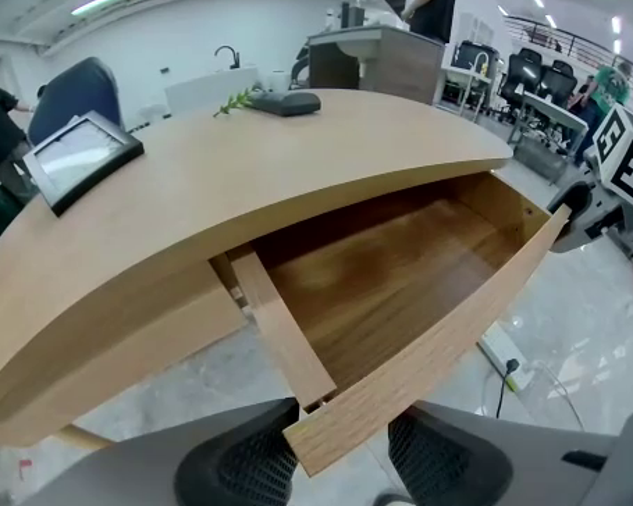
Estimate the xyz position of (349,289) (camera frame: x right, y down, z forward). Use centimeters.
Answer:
(2.3, 2.6, 14.4)

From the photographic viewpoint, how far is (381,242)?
0.172 metres

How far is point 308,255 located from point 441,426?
13.8 centimetres

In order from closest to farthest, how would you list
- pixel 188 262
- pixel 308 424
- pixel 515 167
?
1. pixel 308 424
2. pixel 188 262
3. pixel 515 167

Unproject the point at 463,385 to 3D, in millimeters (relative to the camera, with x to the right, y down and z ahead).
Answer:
(360, 316, 367)

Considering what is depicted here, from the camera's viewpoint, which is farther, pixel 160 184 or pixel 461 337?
pixel 160 184

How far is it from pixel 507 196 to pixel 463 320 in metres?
0.194

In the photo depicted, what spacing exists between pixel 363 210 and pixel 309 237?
6.5cm

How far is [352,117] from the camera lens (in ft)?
0.741

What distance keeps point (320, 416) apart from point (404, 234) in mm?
163

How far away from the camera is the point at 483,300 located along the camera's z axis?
3.37 inches

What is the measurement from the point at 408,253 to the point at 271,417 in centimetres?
15.1

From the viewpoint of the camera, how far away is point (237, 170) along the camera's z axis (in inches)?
4.94

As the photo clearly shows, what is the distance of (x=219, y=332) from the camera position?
0.588 feet

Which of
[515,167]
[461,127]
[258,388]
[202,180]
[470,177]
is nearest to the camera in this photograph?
[202,180]

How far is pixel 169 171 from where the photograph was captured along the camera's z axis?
14.0cm

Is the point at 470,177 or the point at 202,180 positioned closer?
the point at 202,180

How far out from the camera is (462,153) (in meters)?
0.163

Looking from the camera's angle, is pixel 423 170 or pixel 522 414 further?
pixel 522 414

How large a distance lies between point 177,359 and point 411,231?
0.250 metres

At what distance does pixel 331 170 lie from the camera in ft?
0.392

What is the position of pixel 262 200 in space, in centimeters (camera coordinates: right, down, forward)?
(-2.5, -2.5, 9.8)

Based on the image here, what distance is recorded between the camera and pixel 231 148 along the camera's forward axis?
0.158 metres
